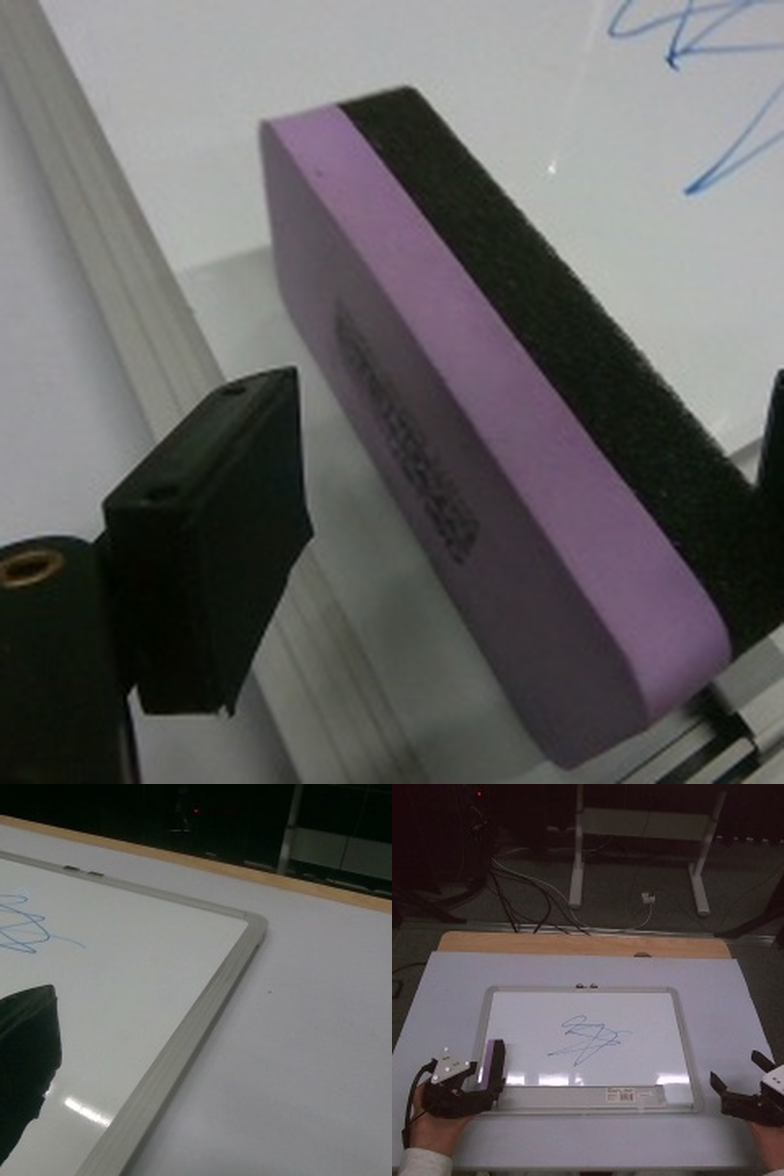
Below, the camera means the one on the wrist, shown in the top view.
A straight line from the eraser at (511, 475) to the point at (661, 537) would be 2.0 cm long.
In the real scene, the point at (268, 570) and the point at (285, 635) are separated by 3.8 cm, point to point.
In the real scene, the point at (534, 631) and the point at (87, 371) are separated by 11.2 cm, point to point.
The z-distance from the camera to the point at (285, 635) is 12.2 cm.
